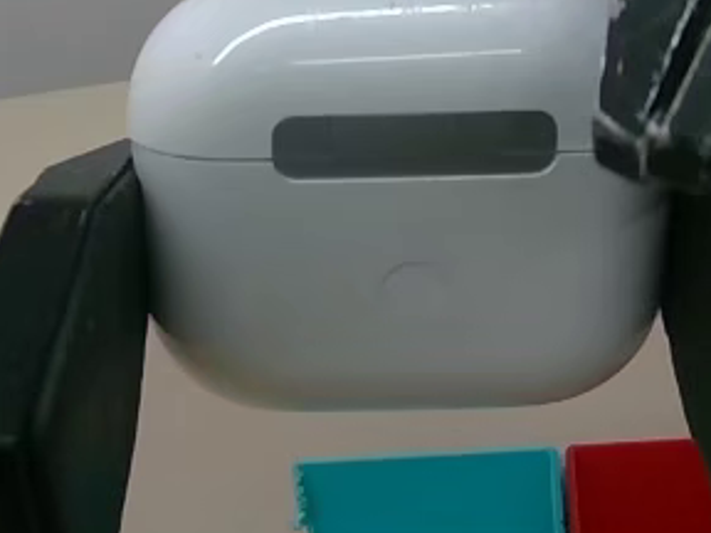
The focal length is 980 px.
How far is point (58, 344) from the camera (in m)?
0.065
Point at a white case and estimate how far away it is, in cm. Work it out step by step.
Position in the image: (398, 186)
Opposite edges: (145, 195), (634, 184)
Apparent size = sqrt((634 - 145)**2 + (195 - 184)**2) = 489 px
True size ~ 4.2 cm
Depth = focal length * true size / apparent size = 980 * 4.2 / 489 = 8.4 cm
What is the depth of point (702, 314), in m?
0.084
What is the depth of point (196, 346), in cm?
9.1
